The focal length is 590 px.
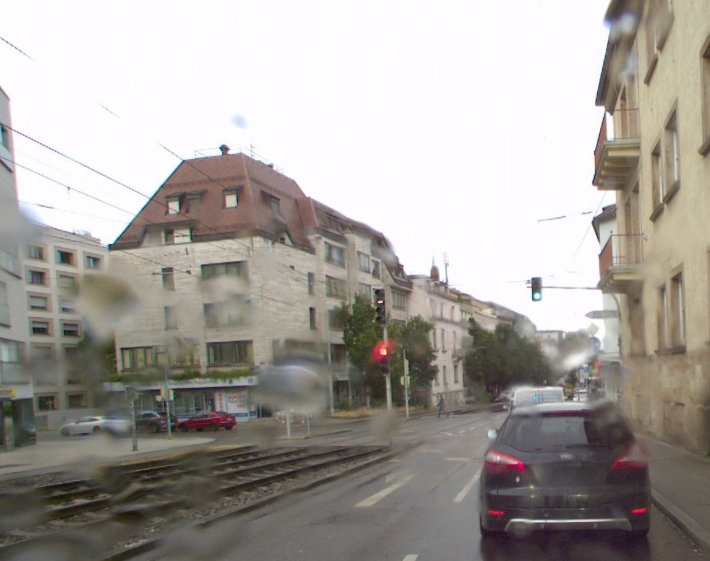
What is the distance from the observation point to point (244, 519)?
325 inches

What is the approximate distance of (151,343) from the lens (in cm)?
5627

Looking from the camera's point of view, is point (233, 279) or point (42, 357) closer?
point (233, 279)

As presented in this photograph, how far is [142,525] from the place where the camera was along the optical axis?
9072 millimetres

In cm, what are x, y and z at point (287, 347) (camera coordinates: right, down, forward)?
(-526, 581, 5452)

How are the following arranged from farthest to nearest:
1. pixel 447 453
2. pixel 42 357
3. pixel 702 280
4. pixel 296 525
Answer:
1. pixel 42 357
2. pixel 447 453
3. pixel 702 280
4. pixel 296 525

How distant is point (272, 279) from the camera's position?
5346cm

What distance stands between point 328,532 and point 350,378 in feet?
163

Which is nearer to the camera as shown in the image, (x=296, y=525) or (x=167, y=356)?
(x=296, y=525)

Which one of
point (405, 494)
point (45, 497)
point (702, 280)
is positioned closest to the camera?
point (405, 494)

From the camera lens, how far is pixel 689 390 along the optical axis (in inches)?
468

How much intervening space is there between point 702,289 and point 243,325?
44.3m

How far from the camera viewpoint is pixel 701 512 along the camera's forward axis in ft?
18.7

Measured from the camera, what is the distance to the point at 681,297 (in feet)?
43.2

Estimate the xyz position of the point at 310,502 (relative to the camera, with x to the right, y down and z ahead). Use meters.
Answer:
(-0.68, 3.34, 9.25)

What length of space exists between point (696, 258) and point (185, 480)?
13095 mm

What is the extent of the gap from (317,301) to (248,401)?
39.3 feet

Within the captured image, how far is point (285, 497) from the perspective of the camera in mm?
9653

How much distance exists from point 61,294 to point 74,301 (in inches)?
62.2

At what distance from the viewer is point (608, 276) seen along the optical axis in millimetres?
18384

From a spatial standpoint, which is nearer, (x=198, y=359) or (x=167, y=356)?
(x=167, y=356)

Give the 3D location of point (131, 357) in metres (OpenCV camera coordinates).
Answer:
(-17.68, 6.92, 57.16)

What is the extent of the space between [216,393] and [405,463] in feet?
134
